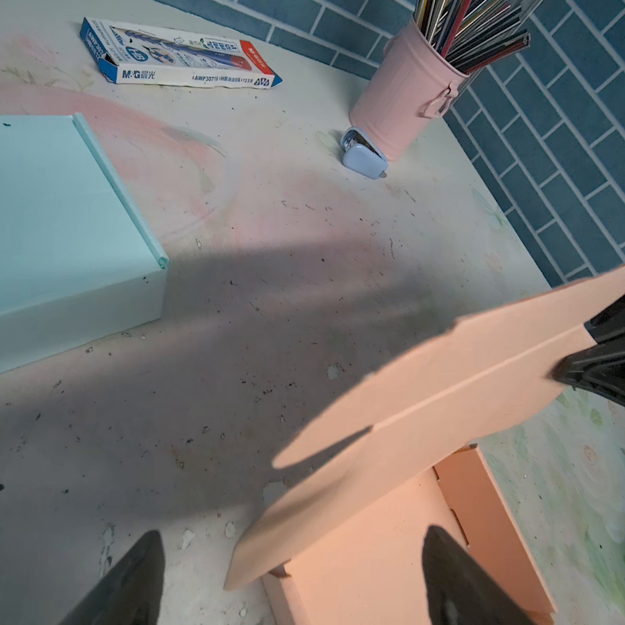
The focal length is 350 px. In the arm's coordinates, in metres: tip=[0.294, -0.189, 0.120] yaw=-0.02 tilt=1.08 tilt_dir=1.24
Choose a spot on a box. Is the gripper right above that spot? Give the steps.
Box: at (153, 55)
Going straight down, the gripper lands at: (178, 556)
Error right in the picture: about -0.081 m
Error up in the picture: about 0.349 m
Picture right, in the arm's axes = (cos(yaw), sin(yaw)) = (cos(-0.02), sin(-0.02)) = (1.000, -0.020)
Picture up, in the arm's axes = (-sin(yaw), cos(yaw)) = (0.020, 1.000)
Move = error right * picture right + error up * picture up = -0.081 * (1.000, -0.020) + 0.349 * (0.020, 1.000) = (-0.074, 0.351) m
Target = tip + move = (0.294, -0.189) + (-0.074, 0.351) = (0.220, 0.162) m
Distance to move = sqrt((-0.074)^2 + 0.351^2) = 0.359 m
Lined up (within 0.02 m)? 0.359 >= 0.02, so no
